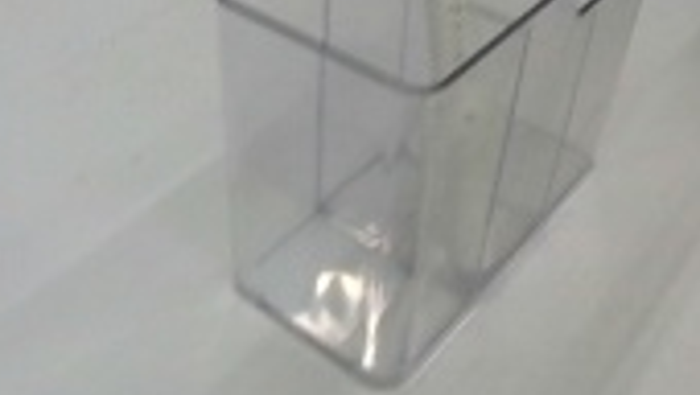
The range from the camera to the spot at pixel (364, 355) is 10.0 inches.
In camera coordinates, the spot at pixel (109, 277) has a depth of 10.9 inches.
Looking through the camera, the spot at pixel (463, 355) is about 10.3 inches away.
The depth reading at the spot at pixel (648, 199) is 12.2 inches.
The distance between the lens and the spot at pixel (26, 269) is 10.9 inches.
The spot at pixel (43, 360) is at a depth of 10.0 inches.
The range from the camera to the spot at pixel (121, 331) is 10.3 inches.
